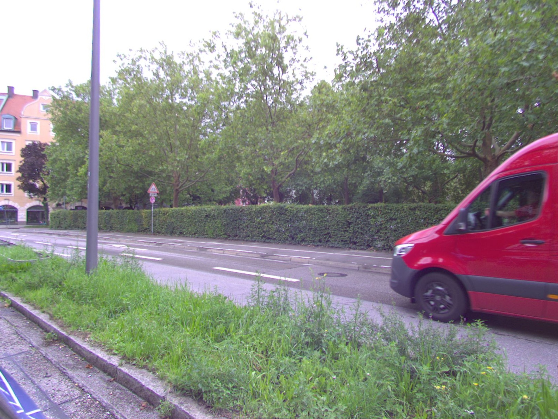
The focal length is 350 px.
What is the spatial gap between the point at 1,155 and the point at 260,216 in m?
62.9

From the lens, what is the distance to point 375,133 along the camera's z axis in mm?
11991

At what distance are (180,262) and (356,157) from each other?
7.86 m

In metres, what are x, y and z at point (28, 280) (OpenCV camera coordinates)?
(-4.78, 1.32, 6.67)

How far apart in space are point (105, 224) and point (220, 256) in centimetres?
2118

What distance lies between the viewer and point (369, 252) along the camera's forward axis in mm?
13565

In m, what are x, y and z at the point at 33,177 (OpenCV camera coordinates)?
(-36.89, -4.69, 52.42)

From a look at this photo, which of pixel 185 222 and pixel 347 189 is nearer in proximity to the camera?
pixel 185 222

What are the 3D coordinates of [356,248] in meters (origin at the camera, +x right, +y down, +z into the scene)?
(3.20, 1.55, 14.26)

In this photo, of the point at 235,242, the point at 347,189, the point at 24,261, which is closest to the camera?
the point at 24,261

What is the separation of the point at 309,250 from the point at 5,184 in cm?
6616

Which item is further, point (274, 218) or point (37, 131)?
point (37, 131)

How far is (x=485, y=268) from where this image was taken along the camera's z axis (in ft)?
14.7

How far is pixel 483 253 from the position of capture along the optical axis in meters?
4.55

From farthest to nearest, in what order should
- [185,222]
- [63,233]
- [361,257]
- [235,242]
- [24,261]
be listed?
[63,233], [185,222], [235,242], [361,257], [24,261]

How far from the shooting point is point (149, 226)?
25768 mm

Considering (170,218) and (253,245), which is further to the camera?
(170,218)

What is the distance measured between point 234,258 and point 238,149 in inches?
576

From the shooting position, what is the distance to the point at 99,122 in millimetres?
6233

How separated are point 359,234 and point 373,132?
4265mm

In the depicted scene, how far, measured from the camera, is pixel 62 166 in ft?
120

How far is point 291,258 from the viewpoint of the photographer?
479 inches

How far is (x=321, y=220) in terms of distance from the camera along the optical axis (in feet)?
50.8
